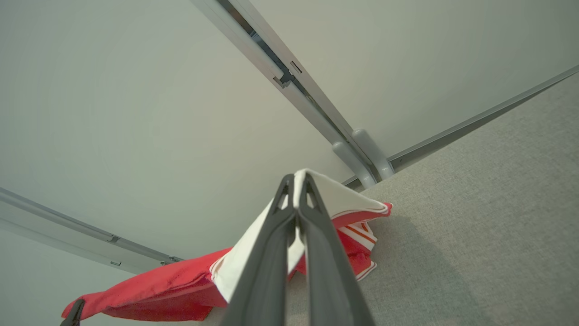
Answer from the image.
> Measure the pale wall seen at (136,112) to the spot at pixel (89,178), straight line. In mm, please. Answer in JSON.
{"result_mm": 354}
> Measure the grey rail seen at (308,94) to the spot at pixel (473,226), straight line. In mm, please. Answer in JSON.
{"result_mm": 459}
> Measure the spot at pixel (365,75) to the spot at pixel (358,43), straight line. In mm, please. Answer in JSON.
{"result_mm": 77}
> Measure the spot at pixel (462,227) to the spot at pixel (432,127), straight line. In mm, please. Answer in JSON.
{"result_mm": 491}
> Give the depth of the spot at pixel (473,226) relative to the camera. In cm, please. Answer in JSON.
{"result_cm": 21.7}
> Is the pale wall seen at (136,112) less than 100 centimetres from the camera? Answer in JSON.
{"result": true}
